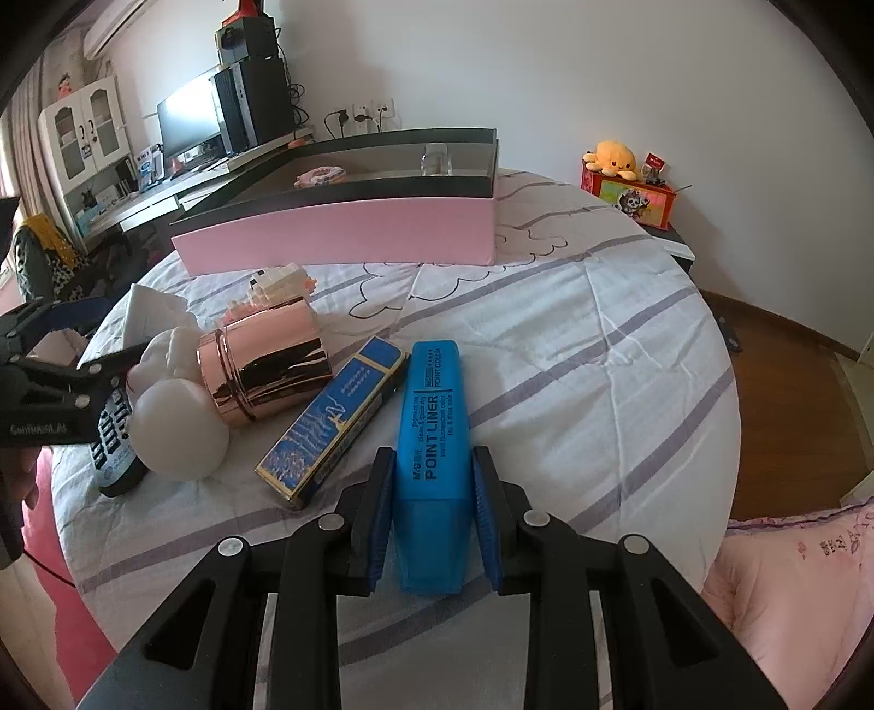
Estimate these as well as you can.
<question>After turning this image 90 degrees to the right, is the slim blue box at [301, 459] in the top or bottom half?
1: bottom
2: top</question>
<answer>2</answer>
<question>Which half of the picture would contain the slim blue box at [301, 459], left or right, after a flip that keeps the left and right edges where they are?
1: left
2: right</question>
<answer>1</answer>
